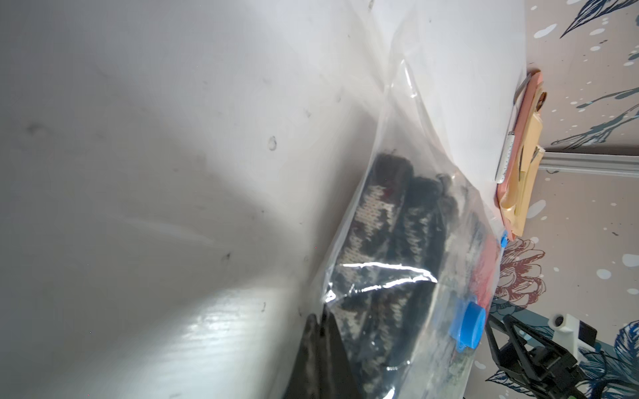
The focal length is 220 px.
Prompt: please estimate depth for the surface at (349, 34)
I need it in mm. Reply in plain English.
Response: The surface at (349, 34) has a depth from the camera of 111 mm.

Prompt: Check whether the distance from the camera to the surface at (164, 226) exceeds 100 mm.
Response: No.

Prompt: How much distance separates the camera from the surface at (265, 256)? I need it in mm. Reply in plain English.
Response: The surface at (265, 256) is at a depth of 103 mm.

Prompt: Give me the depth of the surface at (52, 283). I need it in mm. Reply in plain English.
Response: The z-distance from the camera to the surface at (52, 283) is 59 mm.

